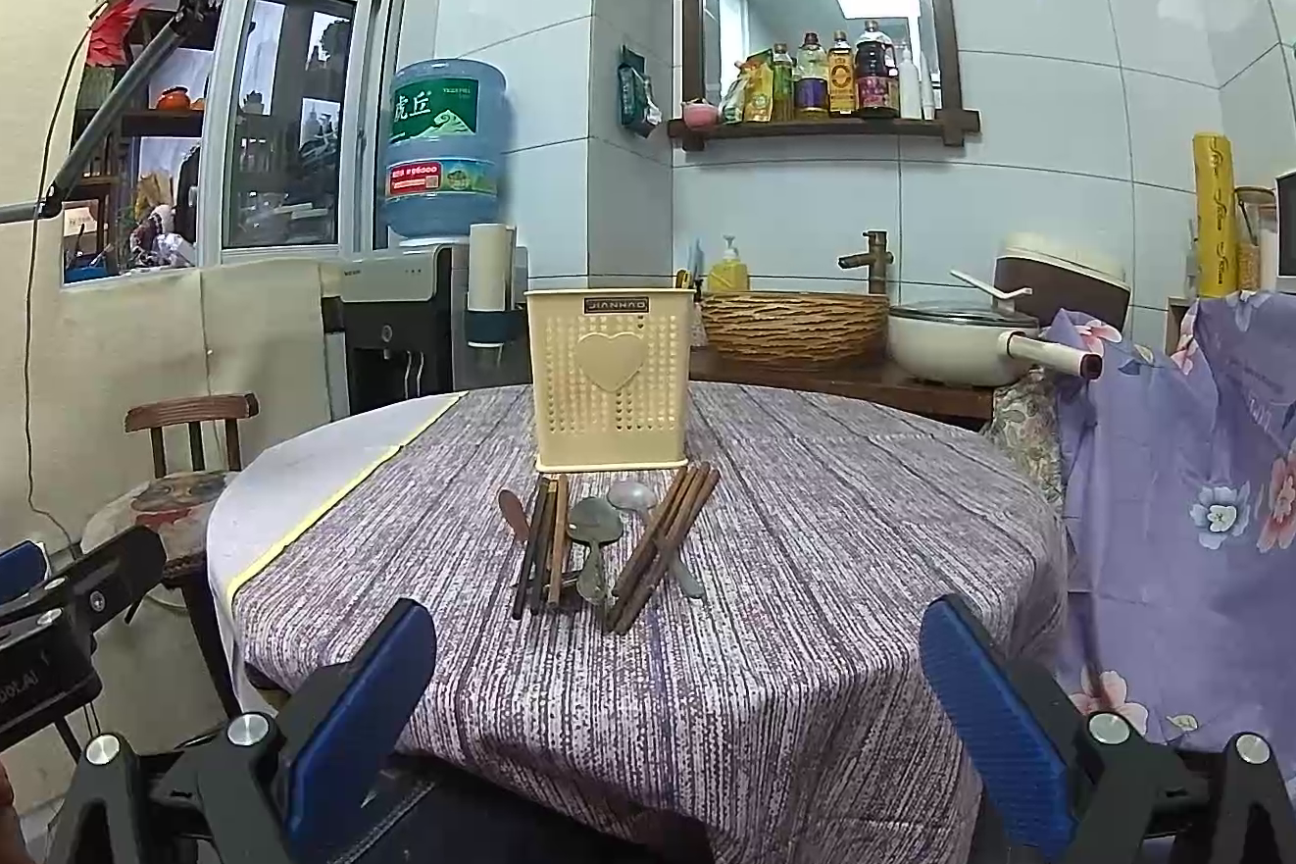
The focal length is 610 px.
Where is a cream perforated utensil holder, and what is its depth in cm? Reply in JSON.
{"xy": [612, 356], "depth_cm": 49.8}
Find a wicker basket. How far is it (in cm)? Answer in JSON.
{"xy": [770, 329], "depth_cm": 105.9}
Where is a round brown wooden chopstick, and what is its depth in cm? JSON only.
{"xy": [704, 480], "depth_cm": 48.1}
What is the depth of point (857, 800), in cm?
24.4
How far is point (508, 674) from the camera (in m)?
0.24
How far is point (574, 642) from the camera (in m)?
0.27
